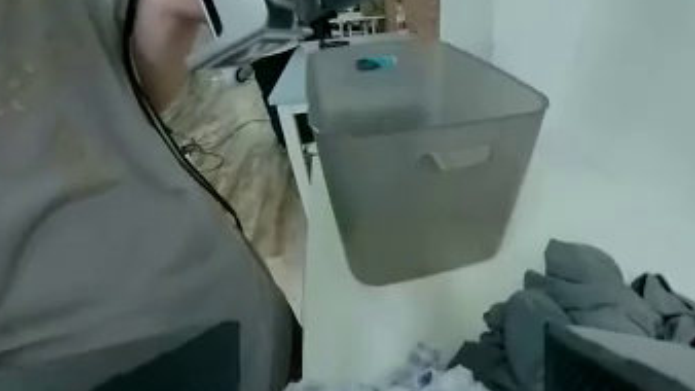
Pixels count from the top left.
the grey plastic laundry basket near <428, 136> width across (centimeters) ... 21.9
